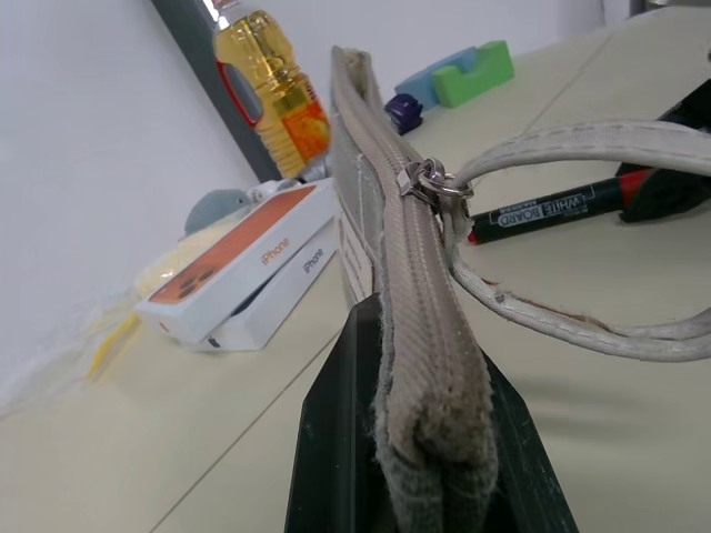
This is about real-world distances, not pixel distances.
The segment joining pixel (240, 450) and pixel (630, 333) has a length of 22 centimetres.
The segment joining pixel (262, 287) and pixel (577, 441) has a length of 25 centimetres.
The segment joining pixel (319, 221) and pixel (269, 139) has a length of 29 centimetres.
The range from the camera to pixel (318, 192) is 38 centimetres.
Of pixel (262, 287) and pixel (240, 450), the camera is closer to pixel (240, 450).
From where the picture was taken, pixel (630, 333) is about 7 centimetres away.
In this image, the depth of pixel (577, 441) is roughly 16 centimetres.
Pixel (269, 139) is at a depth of 62 centimetres.
